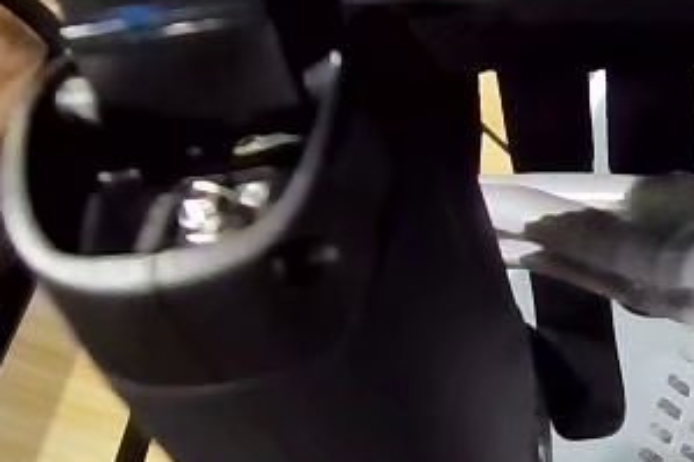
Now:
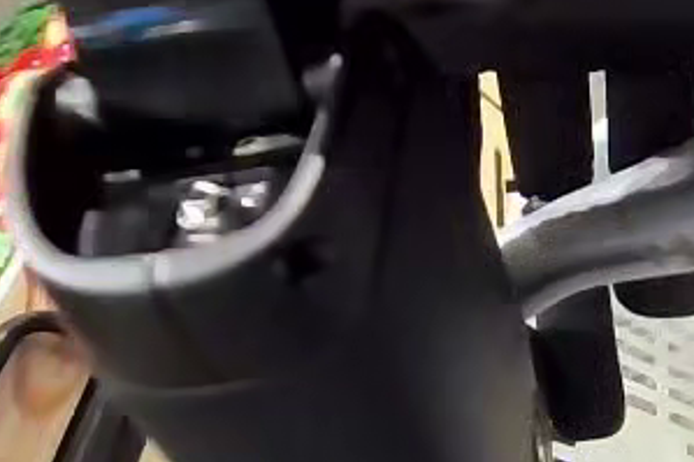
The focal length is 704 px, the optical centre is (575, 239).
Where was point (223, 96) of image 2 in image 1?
on the gripper
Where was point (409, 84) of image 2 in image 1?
on the gripper
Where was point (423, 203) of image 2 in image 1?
on the gripper
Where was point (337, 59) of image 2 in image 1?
on the gripper
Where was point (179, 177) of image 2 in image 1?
on the gripper
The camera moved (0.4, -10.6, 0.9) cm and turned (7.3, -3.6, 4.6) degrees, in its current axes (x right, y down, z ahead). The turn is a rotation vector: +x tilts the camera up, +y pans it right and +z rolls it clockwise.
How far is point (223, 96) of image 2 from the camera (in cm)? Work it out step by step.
In image 1: it moves with the camera, so can't triangulate
Estimated depth ≈ 5.7 cm
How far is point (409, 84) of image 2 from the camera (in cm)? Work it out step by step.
In image 1: it moves with the camera, so can't triangulate
Estimated depth ≈ 6.2 cm
